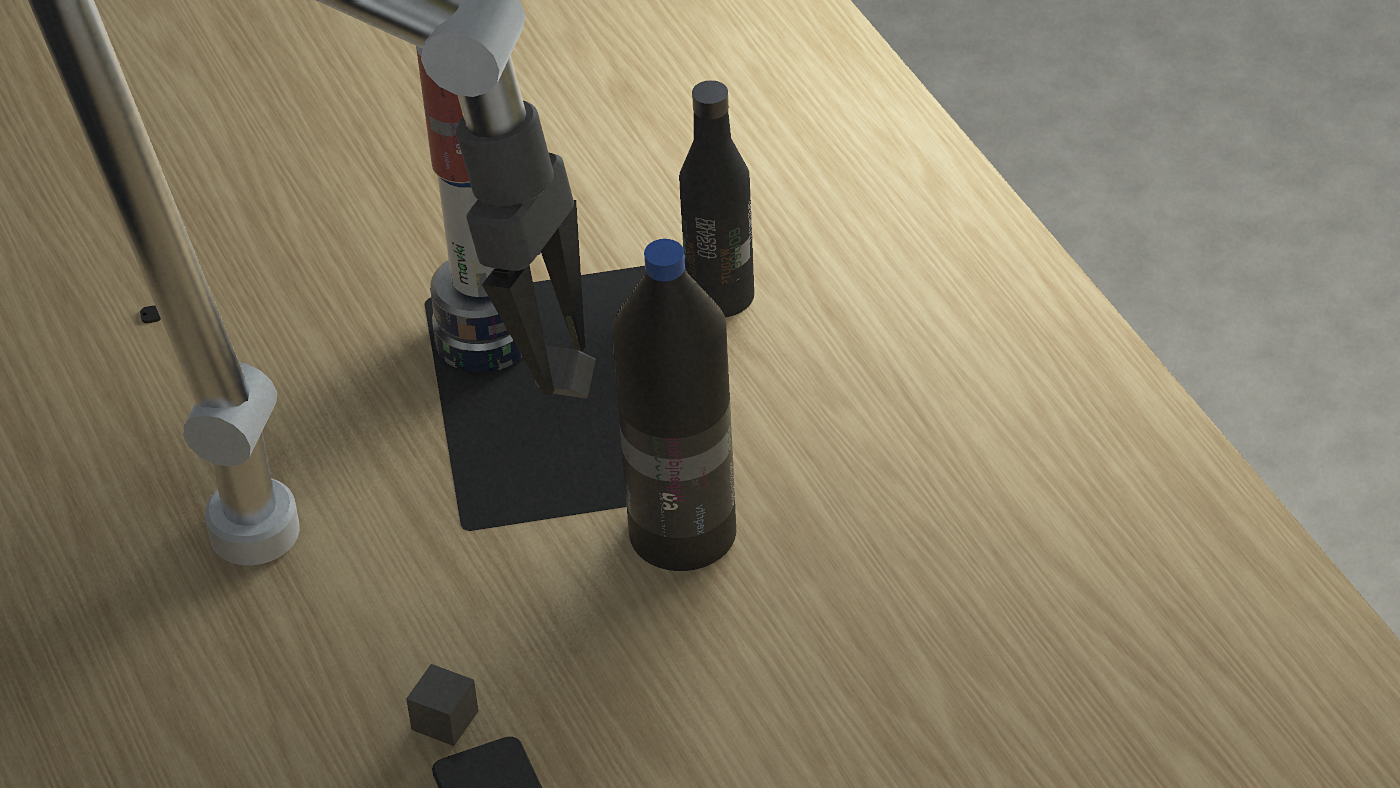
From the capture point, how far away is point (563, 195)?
239.0 cm

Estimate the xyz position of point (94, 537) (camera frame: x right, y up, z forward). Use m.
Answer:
(-0.499, -0.118, 2.719)

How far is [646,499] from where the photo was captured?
8.583 feet

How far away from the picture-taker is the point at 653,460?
2.578 m

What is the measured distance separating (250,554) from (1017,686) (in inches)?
24.75

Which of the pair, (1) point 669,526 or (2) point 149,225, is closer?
(2) point 149,225

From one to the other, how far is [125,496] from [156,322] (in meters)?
0.208

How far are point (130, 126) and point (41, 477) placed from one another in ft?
1.561

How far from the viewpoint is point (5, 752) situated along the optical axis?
2.563 meters

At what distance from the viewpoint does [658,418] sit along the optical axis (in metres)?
2.541

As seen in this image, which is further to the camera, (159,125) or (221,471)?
(159,125)

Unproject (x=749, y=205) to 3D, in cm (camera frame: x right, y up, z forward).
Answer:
(4.2, 16.0, 280.7)

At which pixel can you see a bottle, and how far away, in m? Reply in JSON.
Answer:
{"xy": [717, 205], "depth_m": 2.778}

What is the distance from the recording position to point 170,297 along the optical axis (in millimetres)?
2500

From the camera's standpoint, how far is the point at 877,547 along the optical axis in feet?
8.778

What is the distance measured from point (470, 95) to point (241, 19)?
3.145 feet

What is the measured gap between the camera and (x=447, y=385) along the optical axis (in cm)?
282.6

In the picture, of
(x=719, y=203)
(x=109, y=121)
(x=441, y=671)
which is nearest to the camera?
(x=109, y=121)
